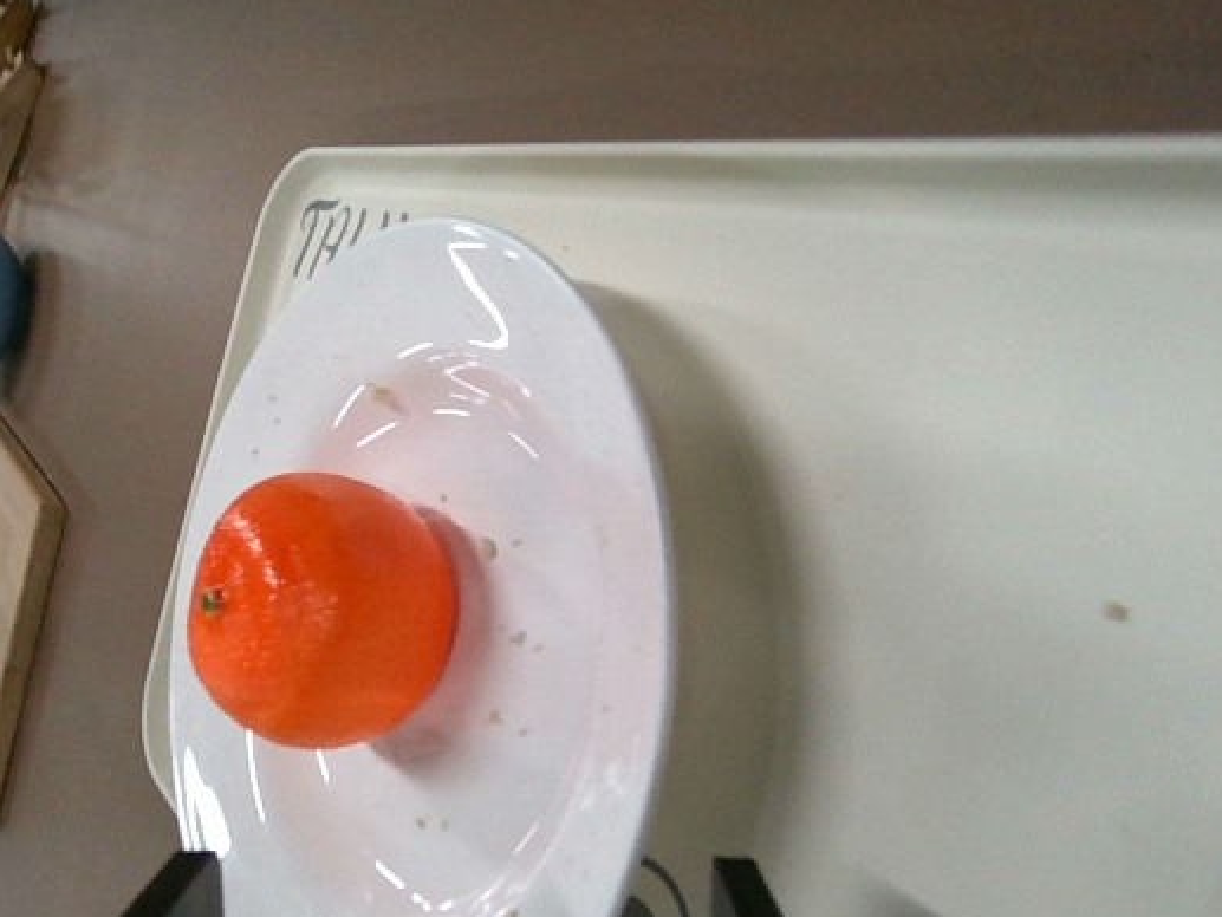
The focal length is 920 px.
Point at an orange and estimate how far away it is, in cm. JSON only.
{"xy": [322, 610], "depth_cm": 20.6}
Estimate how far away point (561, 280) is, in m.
0.178
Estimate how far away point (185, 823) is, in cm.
30.4
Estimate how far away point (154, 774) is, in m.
0.386
